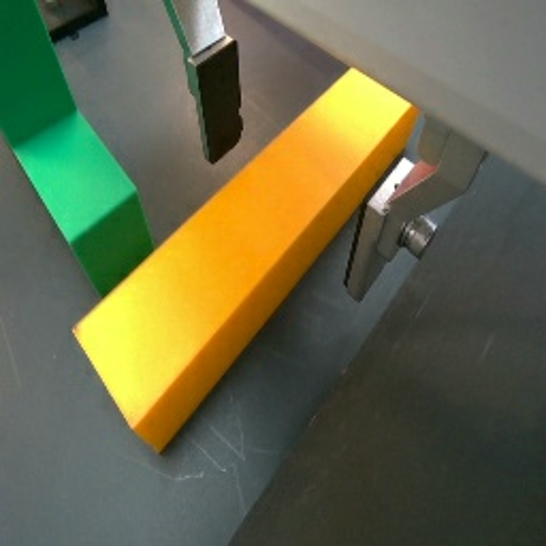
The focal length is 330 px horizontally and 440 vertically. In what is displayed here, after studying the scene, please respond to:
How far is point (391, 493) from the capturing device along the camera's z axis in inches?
3.80

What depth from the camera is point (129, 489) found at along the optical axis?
0.430 feet

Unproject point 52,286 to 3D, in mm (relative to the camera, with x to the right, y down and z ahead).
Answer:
(-107, 5, 165)

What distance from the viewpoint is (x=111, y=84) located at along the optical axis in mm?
230

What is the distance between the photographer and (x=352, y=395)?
13.3 cm

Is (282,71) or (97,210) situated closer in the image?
(97,210)

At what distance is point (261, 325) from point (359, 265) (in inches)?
2.20

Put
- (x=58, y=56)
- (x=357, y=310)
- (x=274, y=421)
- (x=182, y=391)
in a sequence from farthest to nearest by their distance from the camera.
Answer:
(x=58, y=56) → (x=357, y=310) → (x=274, y=421) → (x=182, y=391)

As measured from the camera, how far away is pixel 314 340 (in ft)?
0.525

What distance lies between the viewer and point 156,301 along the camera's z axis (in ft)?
0.408

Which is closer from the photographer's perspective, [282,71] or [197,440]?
[197,440]

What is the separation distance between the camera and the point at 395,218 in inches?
3.97

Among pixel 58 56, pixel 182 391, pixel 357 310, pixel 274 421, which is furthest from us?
pixel 58 56

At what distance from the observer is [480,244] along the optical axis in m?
0.150

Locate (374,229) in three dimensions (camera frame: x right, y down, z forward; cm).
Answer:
(3.5, -1.1, 10.7)

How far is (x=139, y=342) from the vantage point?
0.386 ft

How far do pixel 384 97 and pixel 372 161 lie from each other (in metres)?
0.031

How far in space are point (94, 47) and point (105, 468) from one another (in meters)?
0.226

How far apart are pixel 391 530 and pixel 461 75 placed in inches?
3.34

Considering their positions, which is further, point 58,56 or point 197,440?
point 58,56

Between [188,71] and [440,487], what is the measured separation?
144 millimetres

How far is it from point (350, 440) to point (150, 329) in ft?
0.255

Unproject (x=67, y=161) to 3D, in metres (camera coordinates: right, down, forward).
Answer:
(-0.084, -0.035, 0.139)
